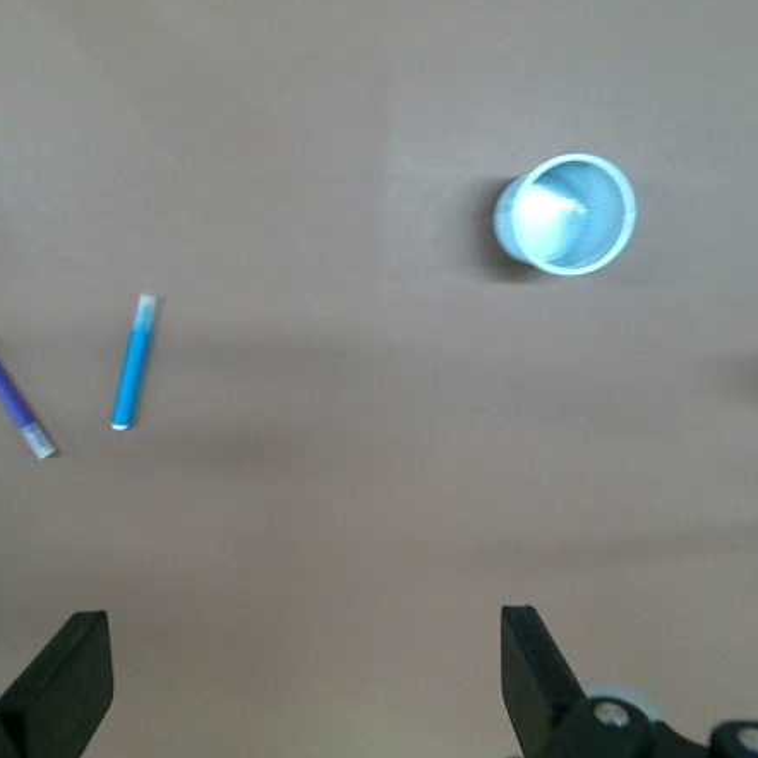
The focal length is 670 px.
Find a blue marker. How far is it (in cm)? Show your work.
Position in the image: (146, 306)
Edges: (120, 429), (149, 295)
Apparent span = √((149 − 120)² + (429 − 295)²) = 137 px
True span ≈ 13.0 cm
Depth = focal length × true span ÷ apparent span = 670 × 13.0 ÷ 137 = 63.6 cm
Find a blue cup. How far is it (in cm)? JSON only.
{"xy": [565, 216], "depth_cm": 57.9}
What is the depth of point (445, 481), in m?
0.637
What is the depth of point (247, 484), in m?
0.647
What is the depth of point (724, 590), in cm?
64.6
